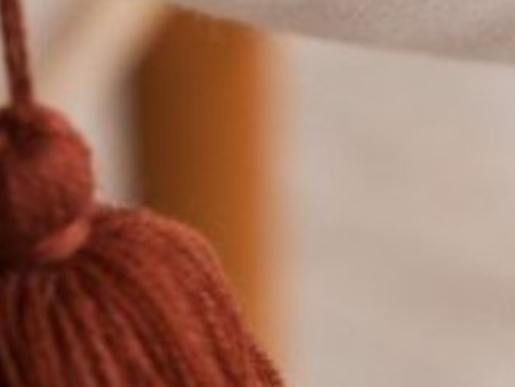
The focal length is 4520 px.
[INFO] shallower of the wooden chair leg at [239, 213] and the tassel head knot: tassel head knot
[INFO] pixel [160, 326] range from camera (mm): 604
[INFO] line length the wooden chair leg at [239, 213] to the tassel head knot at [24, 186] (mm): 586
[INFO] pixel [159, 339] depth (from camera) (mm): 604
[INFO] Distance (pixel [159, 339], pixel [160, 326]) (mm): 2
